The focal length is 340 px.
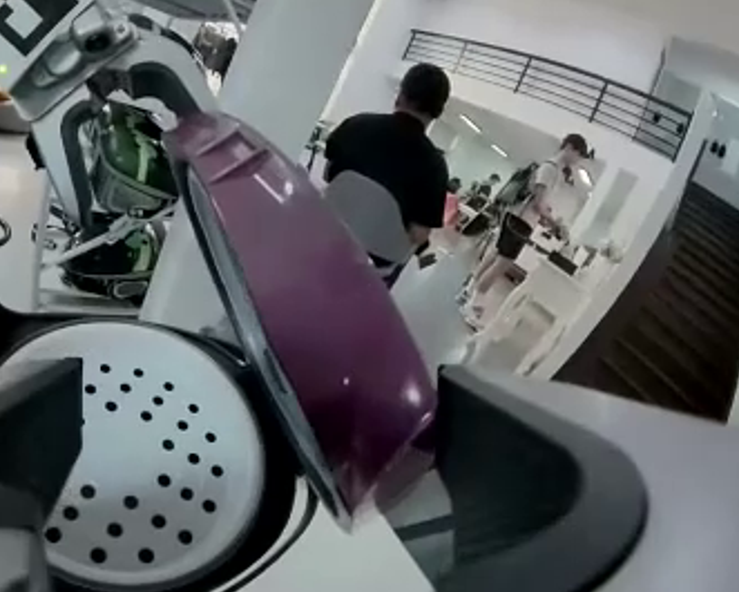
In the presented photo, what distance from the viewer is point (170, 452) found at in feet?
0.88

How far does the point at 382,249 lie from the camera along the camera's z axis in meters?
1.35

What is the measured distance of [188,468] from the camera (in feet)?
0.88

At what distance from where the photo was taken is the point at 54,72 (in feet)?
0.37

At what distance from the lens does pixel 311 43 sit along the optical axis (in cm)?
71.6

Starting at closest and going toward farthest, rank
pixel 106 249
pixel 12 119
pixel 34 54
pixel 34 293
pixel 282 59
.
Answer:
pixel 34 54
pixel 282 59
pixel 34 293
pixel 106 249
pixel 12 119

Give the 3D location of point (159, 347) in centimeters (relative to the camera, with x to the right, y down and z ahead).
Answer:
(-21.2, 6.5, 31.2)

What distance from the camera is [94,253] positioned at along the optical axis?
3.354 ft

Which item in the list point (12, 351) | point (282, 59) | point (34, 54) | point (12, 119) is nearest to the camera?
point (34, 54)

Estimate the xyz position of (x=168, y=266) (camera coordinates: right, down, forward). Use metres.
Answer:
(-0.673, -0.074, 1.008)

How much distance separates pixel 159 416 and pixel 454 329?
8.614ft

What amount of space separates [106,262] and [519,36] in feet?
23.52

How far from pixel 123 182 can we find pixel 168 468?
3.199ft

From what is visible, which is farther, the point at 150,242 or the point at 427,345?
the point at 427,345

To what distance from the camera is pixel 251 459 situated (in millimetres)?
285

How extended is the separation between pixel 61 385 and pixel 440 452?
3.68 inches

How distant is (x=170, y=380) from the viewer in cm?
31.7

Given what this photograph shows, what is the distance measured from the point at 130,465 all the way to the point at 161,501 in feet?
0.13

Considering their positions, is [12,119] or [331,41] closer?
[331,41]

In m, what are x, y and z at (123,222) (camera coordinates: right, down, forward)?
(-0.843, -0.224, 0.938)

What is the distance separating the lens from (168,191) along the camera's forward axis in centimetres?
97.1

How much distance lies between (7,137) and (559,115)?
7.30 metres

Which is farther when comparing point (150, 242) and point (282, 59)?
point (150, 242)
